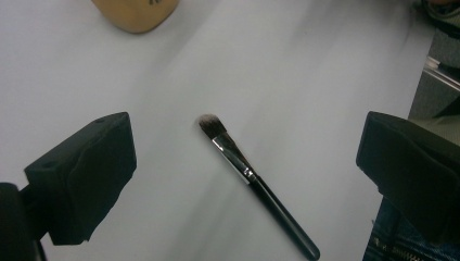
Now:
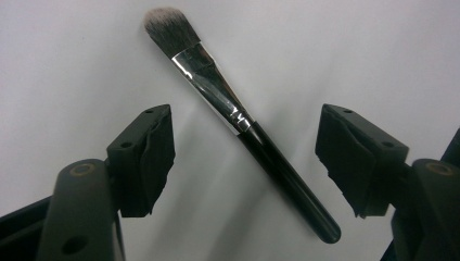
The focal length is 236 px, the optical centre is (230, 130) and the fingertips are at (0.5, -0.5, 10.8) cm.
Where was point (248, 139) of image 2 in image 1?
[256, 187]
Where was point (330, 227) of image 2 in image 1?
[311, 248]
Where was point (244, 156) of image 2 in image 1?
[252, 199]
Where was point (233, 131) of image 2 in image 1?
[246, 181]
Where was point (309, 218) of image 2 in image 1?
[296, 240]
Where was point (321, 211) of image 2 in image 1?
[304, 236]
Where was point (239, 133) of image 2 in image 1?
[249, 182]
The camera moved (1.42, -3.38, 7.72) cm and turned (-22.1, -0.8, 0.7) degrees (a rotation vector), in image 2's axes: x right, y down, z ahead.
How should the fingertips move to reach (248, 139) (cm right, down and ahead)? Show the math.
Match in image 1: (256, 187)
Lens distortion: small
Corrected for the turn = (256, 187) rotated by (22.1, 0.8, -0.7) degrees = (259, 94)
Disparity in y = 94 - 139 = -45 px
Pixels from centre = 94 - 130 = -36 px
Depth = (focal length * move down - pixels from centre * move ahead) / disparity = (236 * (-3.38) - (-36) * 7.72) / (-45) = (-797.68 - (-277.92)) / (-45) = -519.76 / (-45) = 11.6 cm
Right of the camera = (x - centre x) * depth / focal length = (248 - 230) * 11.6 / 236 = 0.9 cm
Down from the camera = (y - centre y) * depth / focal length = (139 - 130) * 11.6 / 236 = 0.4 cm
Offset = (right, down, depth) - fingertips = (0.9, 0.4, 11.6) - (0.5, -0.5, 10.8) = (0.4, 0.9, 0.8) cm
Between the fingers? maybe
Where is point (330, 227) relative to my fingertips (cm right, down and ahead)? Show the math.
Match in image 1: (311, 248)
Lens distortion: small
Corrected for the turn = (311, 248) rotated by (22.1, 0.8, -0.7) degrees = (307, 148)
Disparity in y = 148 - 227 = -79 px
Pixels from centre = 148 - 130 = 18 px
Depth = (focal length * move down - pixels from centre * move ahead) / disparity = (236 * (-3.38) - 18 * 7.72) / (-79) = (-797.68 - 138.96) / (-79) = -936.64 / (-79) = 11.9 cm
Right of the camera = (x - centre x) * depth / focal length = (330 - 230) * 11.9 / 236 = 5.0 cm
Down from the camera = (y - centre y) * depth / focal length = (227 - 130) * 11.9 / 236 = 4.9 cm
Offset = (right, down, depth) - fingertips = (5.0, 4.9, 11.9) - (0.5, -0.5, 10.8) = (4.5, 5.4, 1.1) cm
Between the fingers? no
